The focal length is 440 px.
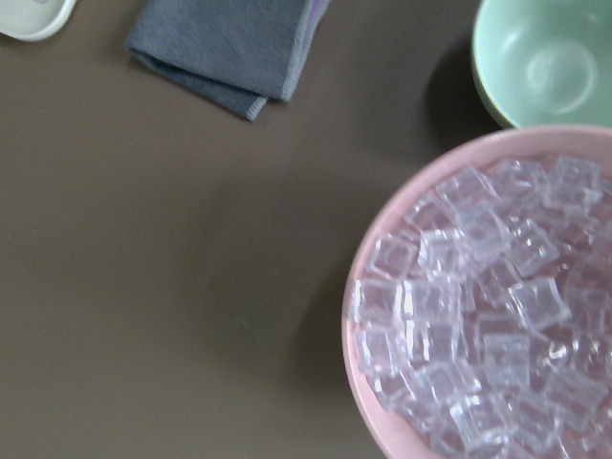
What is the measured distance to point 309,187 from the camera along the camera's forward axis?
1.067 feet

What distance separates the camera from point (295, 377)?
315 mm

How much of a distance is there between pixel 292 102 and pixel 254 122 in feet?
0.10

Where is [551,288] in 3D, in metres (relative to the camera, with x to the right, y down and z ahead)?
(0.138, 0.034, 0.250)

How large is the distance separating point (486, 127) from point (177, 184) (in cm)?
23.0

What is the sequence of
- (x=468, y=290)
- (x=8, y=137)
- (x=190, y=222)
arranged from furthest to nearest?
1. (x=8, y=137)
2. (x=190, y=222)
3. (x=468, y=290)

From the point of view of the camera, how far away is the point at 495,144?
0.732 feet

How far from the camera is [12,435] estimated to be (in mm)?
338

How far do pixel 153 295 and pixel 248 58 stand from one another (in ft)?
0.63

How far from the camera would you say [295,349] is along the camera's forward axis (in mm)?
315

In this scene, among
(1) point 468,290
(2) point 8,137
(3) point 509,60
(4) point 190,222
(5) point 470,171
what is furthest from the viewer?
(2) point 8,137

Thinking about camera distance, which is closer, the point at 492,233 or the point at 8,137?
the point at 492,233

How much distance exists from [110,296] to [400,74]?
0.27m

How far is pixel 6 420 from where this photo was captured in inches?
13.37

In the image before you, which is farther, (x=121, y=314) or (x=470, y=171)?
(x=121, y=314)

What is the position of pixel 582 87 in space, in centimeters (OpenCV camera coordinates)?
(18.4, -9.4, 29.4)

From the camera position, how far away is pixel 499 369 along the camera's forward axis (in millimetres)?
251

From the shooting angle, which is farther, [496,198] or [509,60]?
[509,60]

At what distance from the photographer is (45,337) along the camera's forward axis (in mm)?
341

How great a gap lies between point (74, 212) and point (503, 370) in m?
0.32

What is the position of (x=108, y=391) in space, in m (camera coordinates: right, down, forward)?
(-0.149, 0.123, 0.332)

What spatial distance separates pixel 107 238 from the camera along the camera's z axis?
0.34 metres

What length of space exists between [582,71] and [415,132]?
115mm
